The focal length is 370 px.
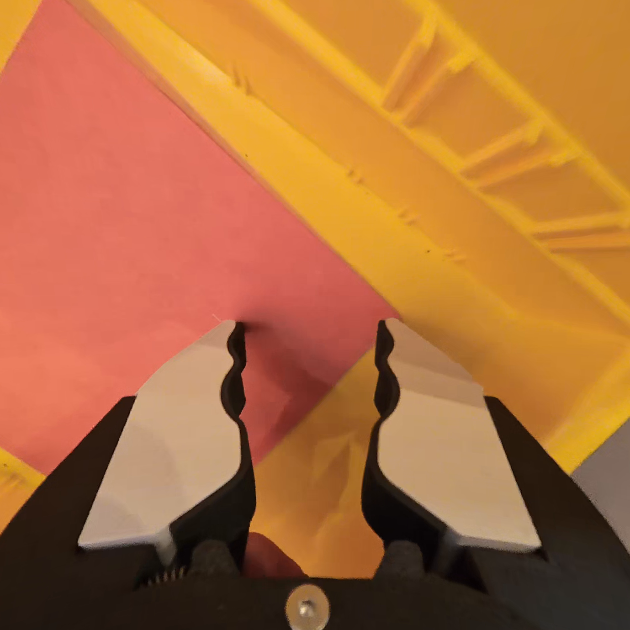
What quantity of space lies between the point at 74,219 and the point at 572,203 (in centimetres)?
15.1

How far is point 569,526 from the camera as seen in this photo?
0.195 ft

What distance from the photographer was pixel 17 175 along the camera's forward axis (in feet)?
0.438

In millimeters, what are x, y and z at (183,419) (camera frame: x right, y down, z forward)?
(-30, 24, 81)

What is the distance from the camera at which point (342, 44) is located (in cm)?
8.1

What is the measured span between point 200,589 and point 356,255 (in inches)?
4.59

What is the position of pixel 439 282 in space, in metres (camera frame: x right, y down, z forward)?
(0.048, -0.012, 0.145)

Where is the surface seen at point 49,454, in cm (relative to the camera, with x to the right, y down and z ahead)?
(-11.6, 6.1, 15.2)

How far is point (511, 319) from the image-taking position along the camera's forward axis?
147 mm

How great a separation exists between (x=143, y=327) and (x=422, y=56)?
0.125 metres

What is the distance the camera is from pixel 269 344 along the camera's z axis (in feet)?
0.483

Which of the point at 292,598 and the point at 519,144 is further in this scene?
the point at 519,144

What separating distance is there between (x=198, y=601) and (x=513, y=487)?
2.25 inches

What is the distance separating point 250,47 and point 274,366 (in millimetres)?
101

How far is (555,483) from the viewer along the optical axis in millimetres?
67

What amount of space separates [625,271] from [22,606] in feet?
0.414

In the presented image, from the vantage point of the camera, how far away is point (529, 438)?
77 millimetres

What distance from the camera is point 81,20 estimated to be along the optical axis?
0.126 meters

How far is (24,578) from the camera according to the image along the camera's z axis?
51 mm
